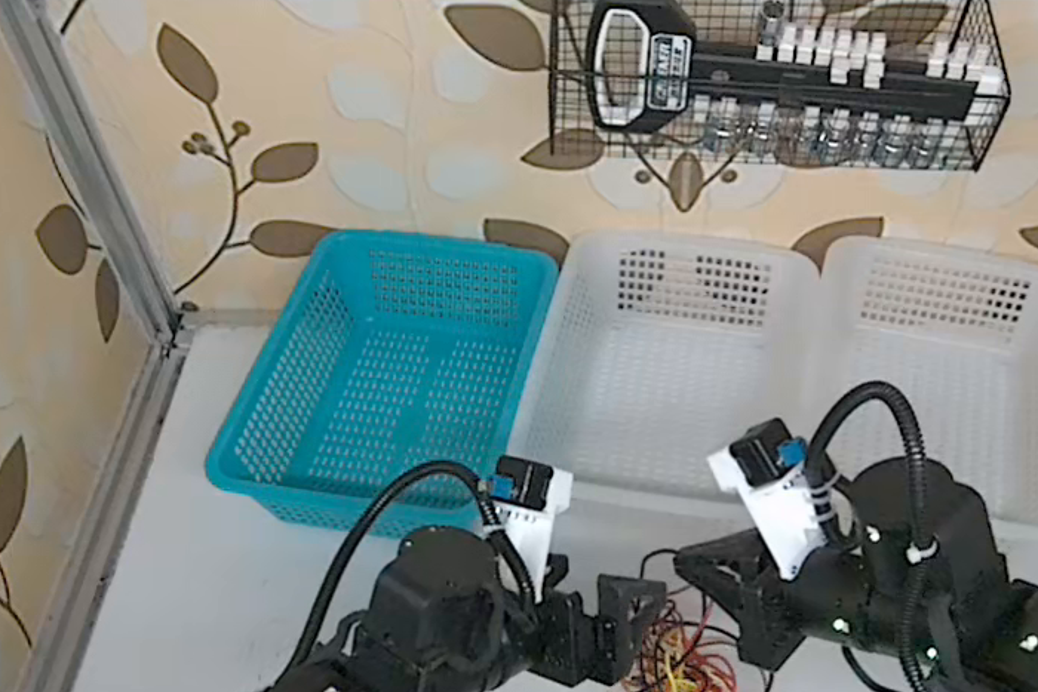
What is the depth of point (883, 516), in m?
0.586
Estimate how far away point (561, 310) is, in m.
1.102
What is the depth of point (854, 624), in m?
0.644
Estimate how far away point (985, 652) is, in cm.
60.3
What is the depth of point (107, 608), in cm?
100.6
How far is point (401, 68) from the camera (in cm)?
101.8
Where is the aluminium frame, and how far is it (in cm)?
(52, 52), 99.8 cm
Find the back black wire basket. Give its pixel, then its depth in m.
(679, 36), 0.831 m
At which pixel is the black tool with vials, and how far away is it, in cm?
(816, 89), 83.8 cm
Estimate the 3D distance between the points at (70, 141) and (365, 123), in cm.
28.1
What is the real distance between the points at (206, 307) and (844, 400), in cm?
91.1
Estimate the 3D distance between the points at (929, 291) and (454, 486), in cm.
64.9
